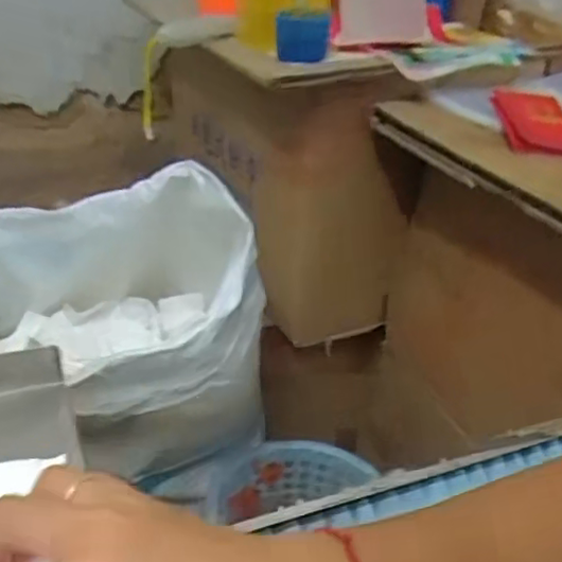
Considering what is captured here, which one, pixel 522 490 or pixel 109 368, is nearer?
pixel 522 490

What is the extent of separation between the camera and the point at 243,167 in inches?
39.91

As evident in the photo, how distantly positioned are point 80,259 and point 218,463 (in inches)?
13.25

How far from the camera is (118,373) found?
2.154 ft

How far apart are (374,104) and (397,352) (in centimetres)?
36.4

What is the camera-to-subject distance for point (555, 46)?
941mm

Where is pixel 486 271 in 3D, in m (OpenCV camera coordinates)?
(0.266, -0.010, 0.903)

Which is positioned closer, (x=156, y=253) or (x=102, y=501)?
(x=102, y=501)

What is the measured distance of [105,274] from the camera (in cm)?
93.1

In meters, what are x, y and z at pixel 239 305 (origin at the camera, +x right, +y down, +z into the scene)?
(-0.042, 0.025, 0.664)

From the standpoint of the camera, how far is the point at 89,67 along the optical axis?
1452 millimetres

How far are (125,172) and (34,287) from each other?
2.455ft

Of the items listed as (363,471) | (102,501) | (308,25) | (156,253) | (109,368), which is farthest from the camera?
(363,471)

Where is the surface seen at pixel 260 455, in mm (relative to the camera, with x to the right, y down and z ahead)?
(-33, 269, 1021)

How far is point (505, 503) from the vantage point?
0.995 feet

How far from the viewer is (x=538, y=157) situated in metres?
0.72

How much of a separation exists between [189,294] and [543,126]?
0.53m

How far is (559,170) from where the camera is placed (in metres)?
0.70

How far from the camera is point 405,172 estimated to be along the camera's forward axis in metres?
0.93

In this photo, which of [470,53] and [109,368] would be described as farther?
[470,53]

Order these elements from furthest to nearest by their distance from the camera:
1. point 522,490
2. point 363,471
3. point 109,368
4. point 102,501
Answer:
point 363,471 > point 109,368 > point 522,490 > point 102,501

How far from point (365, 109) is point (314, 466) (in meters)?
0.53

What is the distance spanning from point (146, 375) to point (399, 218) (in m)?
0.49
